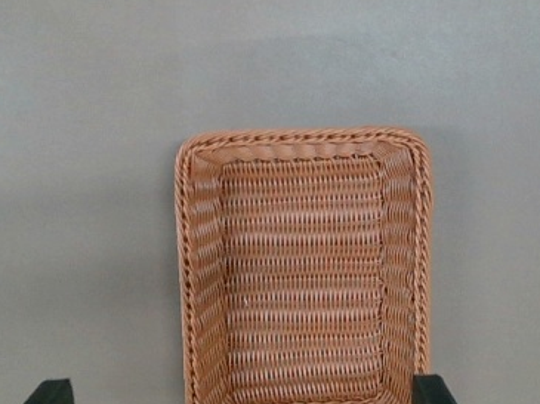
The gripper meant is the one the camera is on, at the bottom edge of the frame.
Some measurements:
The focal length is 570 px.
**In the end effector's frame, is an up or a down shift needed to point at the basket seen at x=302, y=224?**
Down.

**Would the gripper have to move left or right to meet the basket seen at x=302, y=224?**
Right.

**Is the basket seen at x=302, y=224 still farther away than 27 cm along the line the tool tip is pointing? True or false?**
True.

